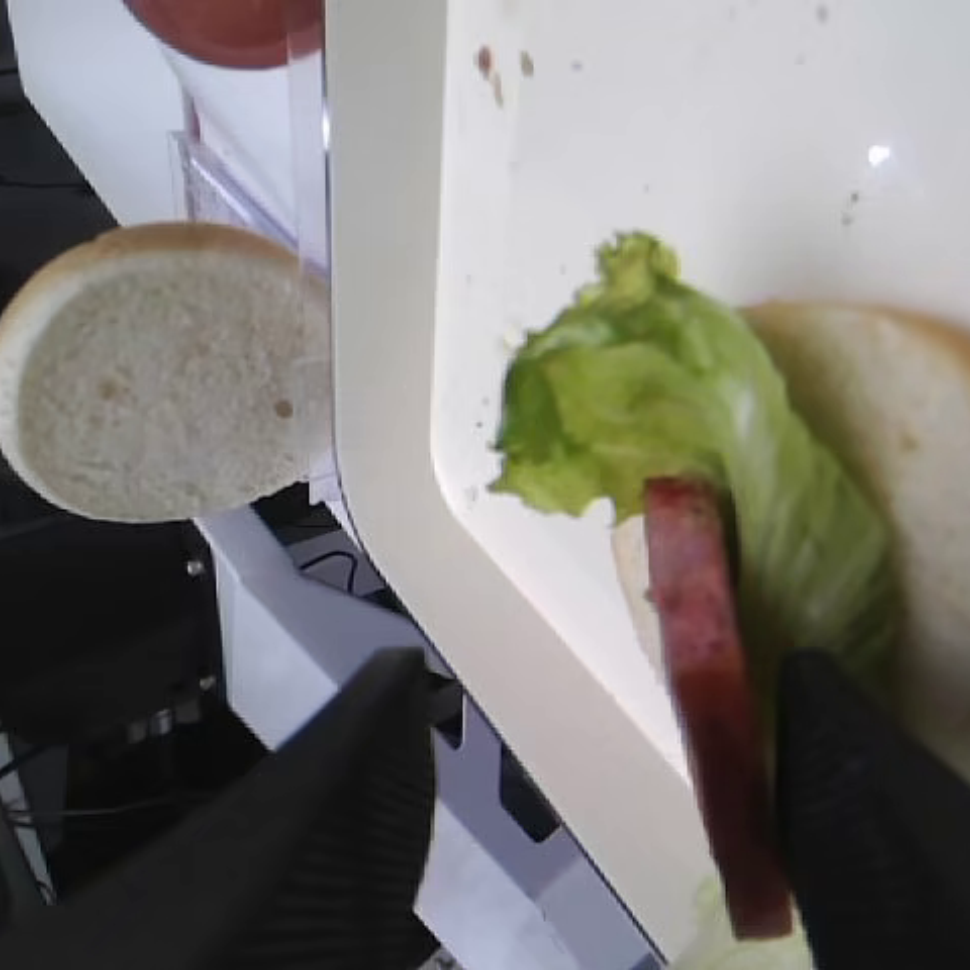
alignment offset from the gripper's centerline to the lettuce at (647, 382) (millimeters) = 6 right; 37 up
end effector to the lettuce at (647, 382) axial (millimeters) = 20
